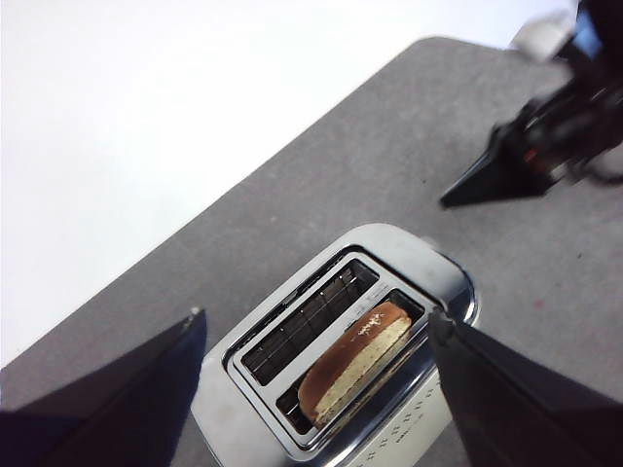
Guess how far the bread is from the lens.
(1) 149 mm
(2) 646 mm
(3) 1345 mm
(4) 310 mm
4
Please say whether the toaster lies to the right of the robot's hand.
(1) Yes
(2) No
2
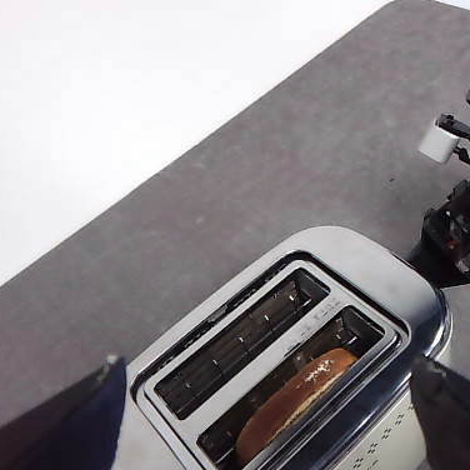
Guess how far the toaster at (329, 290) is from the lens.
(1) 761 mm
(2) 418 mm
(3) 229 mm
2
Please say whether the bread lies to the right of the robot's hand.
(1) Yes
(2) No
1
